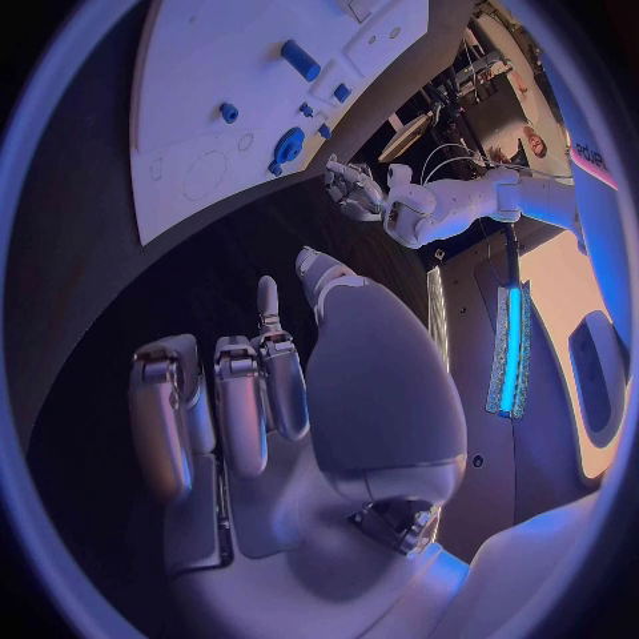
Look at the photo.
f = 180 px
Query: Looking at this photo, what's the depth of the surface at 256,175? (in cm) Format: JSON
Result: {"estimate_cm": 26.3}
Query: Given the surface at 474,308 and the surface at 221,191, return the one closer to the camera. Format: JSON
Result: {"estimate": "surface at 221,191"}
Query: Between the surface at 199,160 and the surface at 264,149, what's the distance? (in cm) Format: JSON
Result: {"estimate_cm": 11.5}
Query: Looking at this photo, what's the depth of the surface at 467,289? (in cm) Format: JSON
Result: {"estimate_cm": 180.0}
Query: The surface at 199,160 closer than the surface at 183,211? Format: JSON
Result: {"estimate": true}
